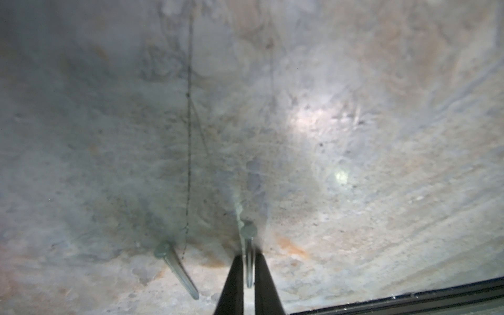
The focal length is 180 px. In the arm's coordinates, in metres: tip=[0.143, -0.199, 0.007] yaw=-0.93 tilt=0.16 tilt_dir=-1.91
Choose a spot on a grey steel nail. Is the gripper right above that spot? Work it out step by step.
Grey steel nail: pixel (247, 234)
Where the gripper would land: (248, 260)
Error right in the image: about -0.001 m
Error up in the image: about 0.024 m
Image right, in the arm's axes = (cos(yaw), sin(yaw)) = (cos(-0.93), sin(-0.93)) = (0.598, -0.802)
Image up, in the arm's axes = (-sin(yaw), cos(yaw)) = (0.802, 0.598)
Move = error right * image right + error up * image up = -0.001 * (0.598, -0.802) + 0.024 * (0.802, 0.598) = (0.019, 0.015) m
Goal = tip + move = (0.143, -0.199) + (0.019, 0.015) = (0.162, -0.184) m
Length of the move = sqrt(0.019^2 + 0.015^2) = 0.024 m
Lined up (within 0.02 m)? 0.024 >= 0.02, so no
